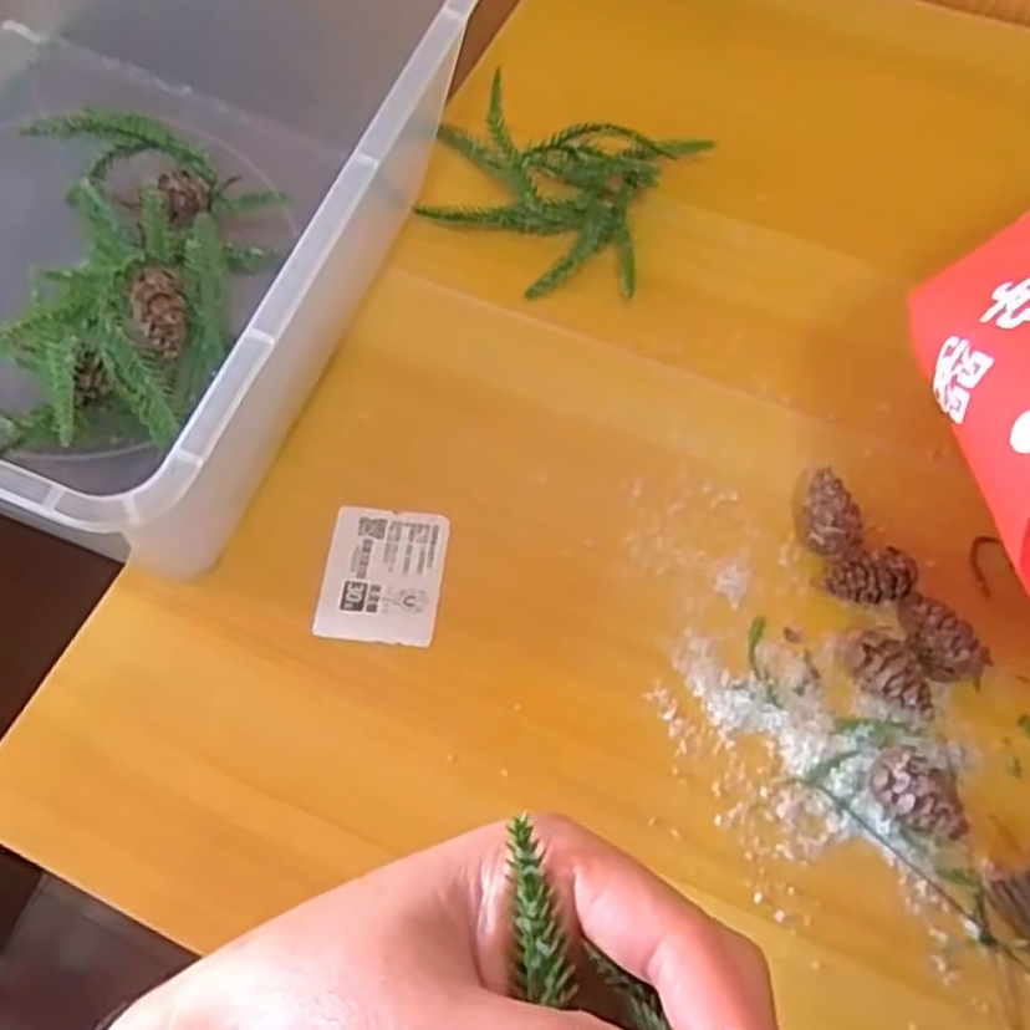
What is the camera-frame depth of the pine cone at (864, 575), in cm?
36.5
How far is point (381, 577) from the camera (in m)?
0.382
